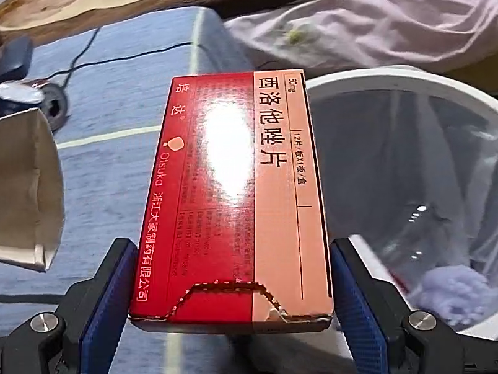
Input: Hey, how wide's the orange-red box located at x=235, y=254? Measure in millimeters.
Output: About 57 mm, judging by the image.
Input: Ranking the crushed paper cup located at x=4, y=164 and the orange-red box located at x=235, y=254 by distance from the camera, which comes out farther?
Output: The crushed paper cup is further.
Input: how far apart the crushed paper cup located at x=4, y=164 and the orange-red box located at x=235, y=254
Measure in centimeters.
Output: ~12.6 cm
